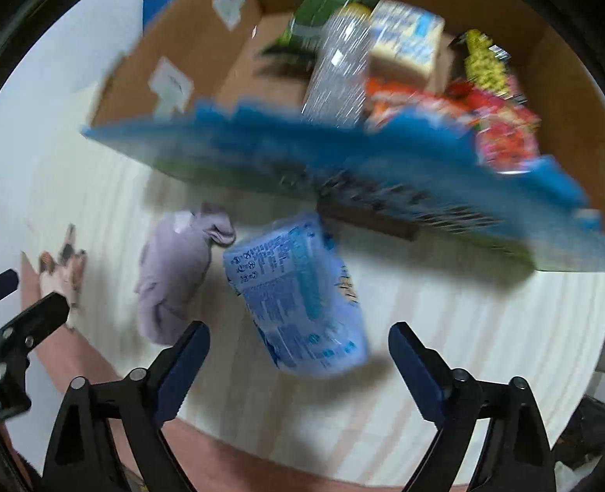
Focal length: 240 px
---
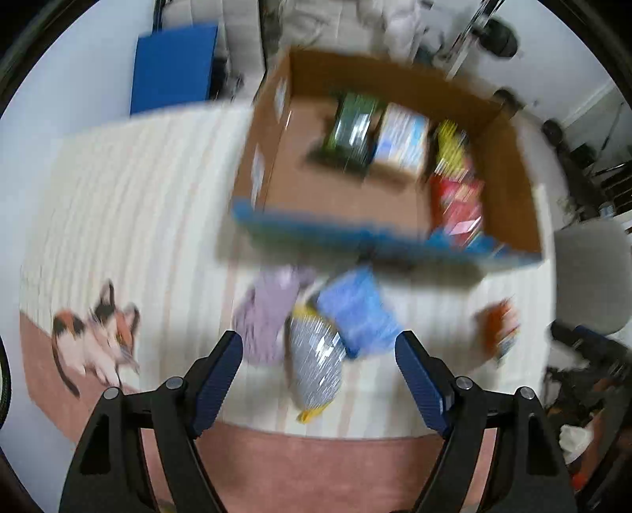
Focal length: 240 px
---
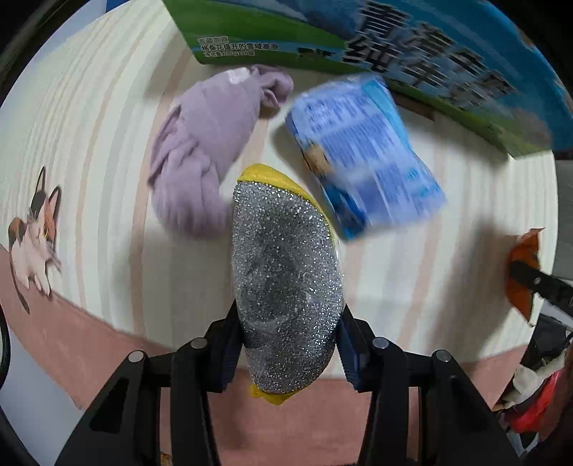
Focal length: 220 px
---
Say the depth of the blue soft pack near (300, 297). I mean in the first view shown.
About 120 mm.

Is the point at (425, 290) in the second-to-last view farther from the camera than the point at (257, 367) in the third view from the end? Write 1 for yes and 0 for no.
1

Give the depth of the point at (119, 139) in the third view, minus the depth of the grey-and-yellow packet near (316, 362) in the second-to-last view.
-82 mm.

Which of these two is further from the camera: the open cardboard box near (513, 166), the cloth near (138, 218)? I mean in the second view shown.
The cloth.

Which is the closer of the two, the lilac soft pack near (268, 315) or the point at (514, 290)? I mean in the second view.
The lilac soft pack near (268, 315).

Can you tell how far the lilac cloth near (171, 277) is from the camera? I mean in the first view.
About 157 mm.

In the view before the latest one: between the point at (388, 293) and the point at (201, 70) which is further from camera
The point at (201, 70).

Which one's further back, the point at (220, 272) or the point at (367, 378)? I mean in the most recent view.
The point at (220, 272).

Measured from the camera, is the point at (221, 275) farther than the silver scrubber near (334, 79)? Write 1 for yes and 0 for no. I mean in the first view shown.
1

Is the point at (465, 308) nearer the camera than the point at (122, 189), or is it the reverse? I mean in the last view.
The point at (122, 189).

